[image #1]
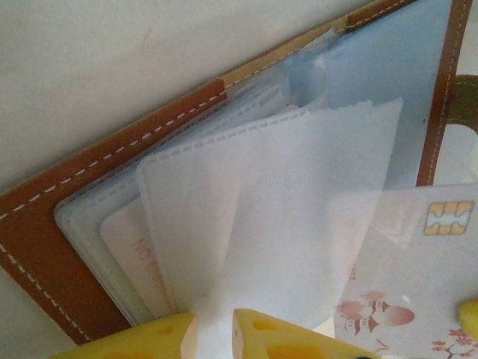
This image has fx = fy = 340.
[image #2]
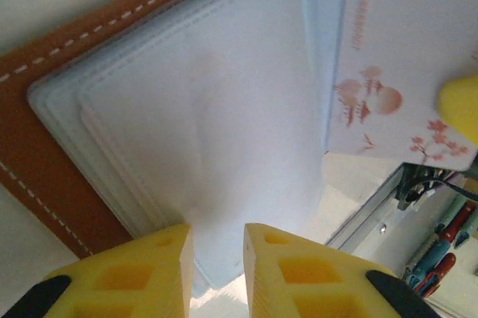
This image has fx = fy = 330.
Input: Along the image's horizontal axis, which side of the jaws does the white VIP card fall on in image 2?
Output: Right.
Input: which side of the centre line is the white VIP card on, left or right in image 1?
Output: Left.
